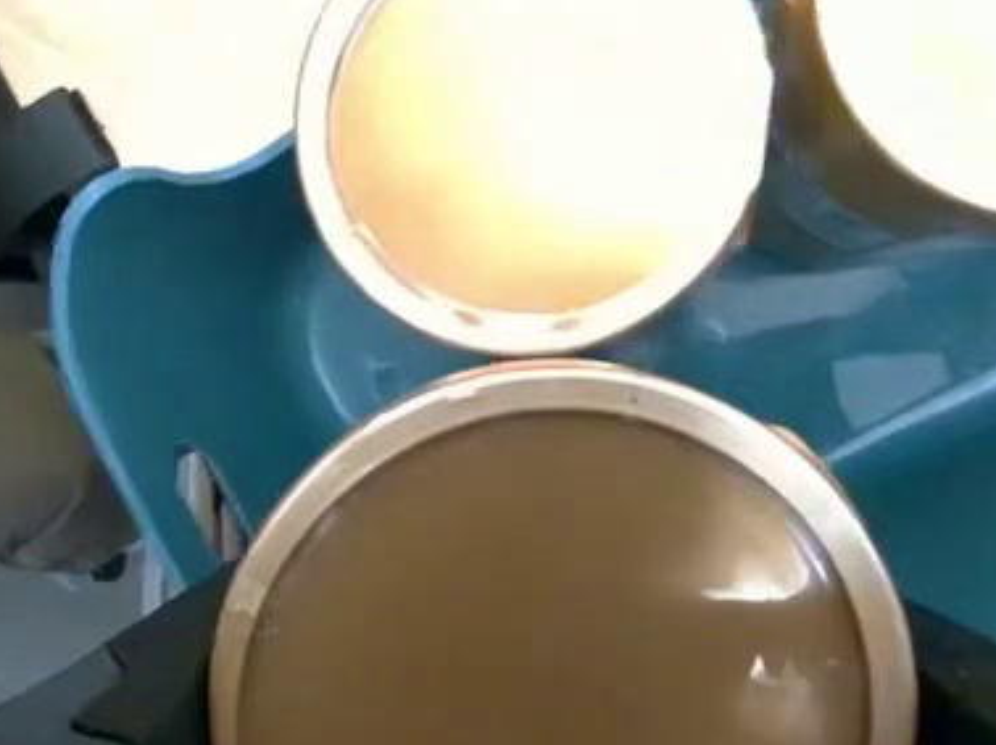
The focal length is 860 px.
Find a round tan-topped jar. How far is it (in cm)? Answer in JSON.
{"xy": [567, 635], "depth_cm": 7.7}
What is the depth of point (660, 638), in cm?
7.6
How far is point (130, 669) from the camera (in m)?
0.069
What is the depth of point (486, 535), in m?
0.078
